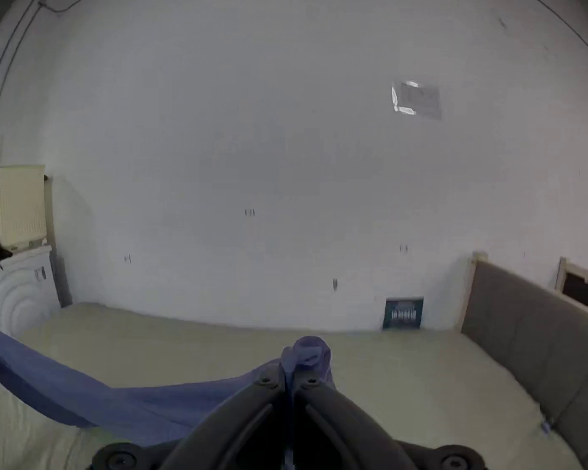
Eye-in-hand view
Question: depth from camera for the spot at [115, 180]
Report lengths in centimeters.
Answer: 92.5 cm

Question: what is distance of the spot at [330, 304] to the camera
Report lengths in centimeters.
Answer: 93.0 cm

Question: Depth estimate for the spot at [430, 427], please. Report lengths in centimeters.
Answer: 35.9 cm

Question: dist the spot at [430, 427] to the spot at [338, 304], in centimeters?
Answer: 60.3 cm

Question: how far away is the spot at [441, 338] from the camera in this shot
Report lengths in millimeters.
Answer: 758 mm

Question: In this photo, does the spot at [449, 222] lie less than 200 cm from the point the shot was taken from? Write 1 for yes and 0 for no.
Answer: 1

